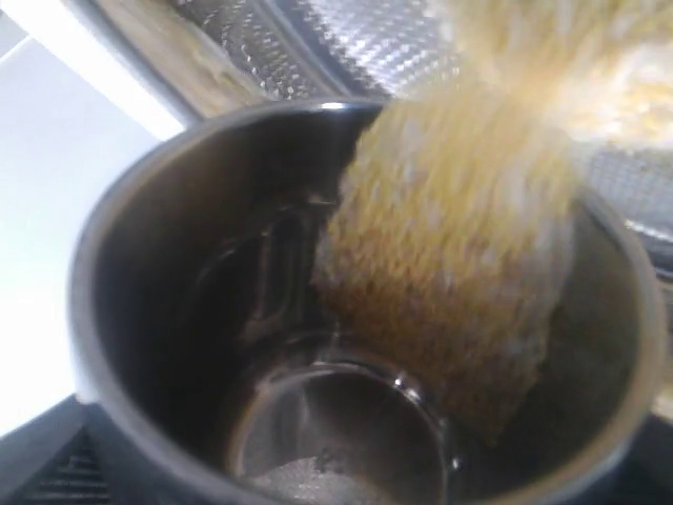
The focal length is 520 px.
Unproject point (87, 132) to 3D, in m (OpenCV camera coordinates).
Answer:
(-0.388, -0.152, 0.820)

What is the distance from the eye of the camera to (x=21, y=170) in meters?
0.791

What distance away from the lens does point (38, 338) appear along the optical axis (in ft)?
2.395

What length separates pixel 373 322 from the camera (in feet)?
0.400

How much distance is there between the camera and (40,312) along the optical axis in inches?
28.95

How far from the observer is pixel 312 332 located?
5.22 inches

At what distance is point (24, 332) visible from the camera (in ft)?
2.402

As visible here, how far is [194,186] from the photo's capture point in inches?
3.80

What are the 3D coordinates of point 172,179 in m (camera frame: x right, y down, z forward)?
(-0.029, -0.009, 0.092)

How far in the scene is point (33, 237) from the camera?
762mm

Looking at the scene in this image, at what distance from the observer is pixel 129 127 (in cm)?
84.0
